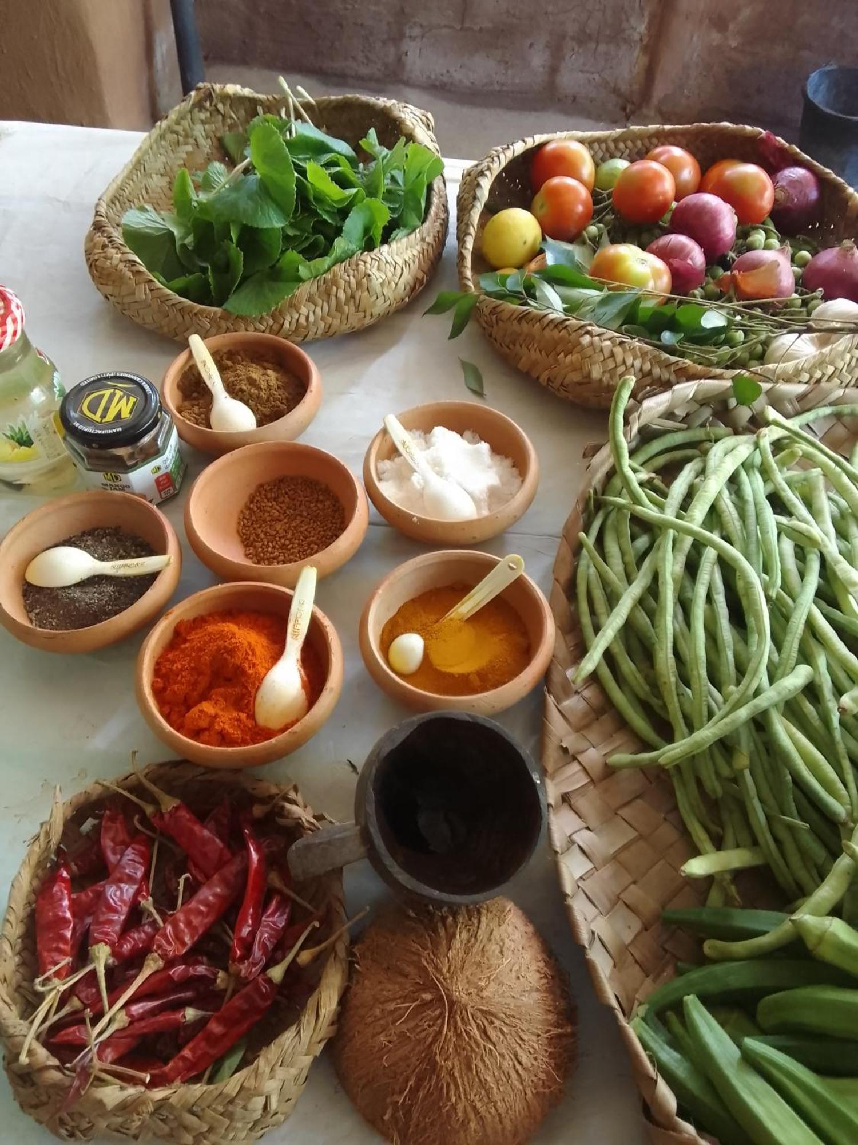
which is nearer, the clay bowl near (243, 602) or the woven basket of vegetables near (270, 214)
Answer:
The clay bowl
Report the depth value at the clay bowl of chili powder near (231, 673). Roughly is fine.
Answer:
626 mm
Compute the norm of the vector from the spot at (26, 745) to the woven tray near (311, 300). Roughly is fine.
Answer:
367 mm
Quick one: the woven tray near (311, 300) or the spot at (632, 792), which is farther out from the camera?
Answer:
The woven tray near (311, 300)
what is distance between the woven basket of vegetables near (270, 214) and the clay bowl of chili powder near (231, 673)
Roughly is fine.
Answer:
349 mm
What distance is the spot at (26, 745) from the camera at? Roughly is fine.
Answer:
656 mm
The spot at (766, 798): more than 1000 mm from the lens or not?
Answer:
No
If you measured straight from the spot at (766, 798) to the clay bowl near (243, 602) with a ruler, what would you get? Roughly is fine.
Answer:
317 mm
